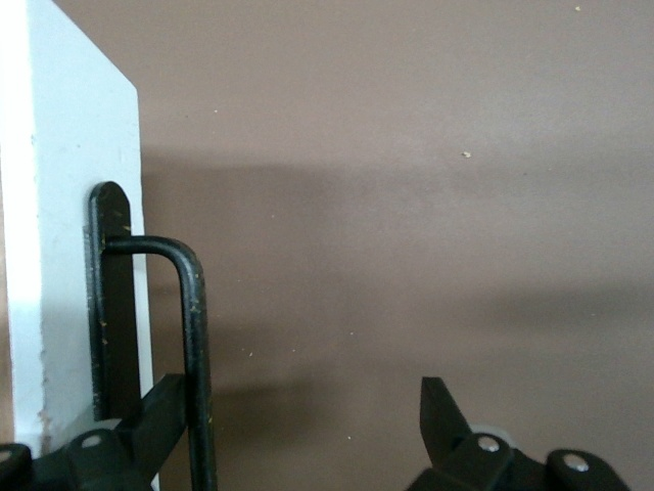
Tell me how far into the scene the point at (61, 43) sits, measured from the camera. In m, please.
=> 0.133 m.
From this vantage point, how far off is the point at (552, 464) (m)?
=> 0.098 m.
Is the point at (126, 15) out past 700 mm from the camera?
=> No.
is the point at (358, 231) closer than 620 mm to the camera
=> Yes.
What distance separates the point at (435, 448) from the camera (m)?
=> 0.129 m.
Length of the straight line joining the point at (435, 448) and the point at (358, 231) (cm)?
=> 19.2 cm.
